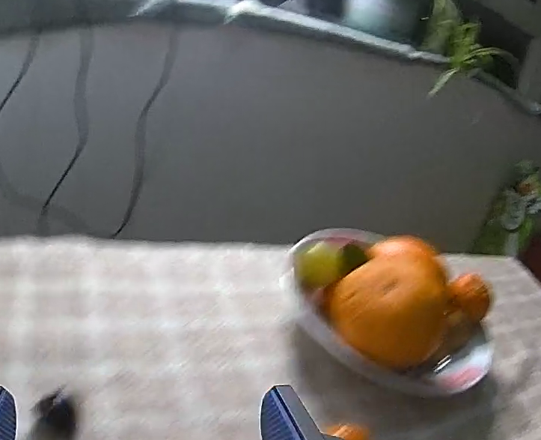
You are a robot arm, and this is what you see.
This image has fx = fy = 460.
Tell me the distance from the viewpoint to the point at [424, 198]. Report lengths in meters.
around 0.885 meters
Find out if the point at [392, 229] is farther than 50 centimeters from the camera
yes
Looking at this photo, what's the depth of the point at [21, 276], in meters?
around 0.284 meters
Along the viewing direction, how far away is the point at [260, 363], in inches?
around 11.2 inches
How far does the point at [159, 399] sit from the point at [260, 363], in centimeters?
around 7.4 centimeters
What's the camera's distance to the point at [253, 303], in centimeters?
around 33.7 centimeters
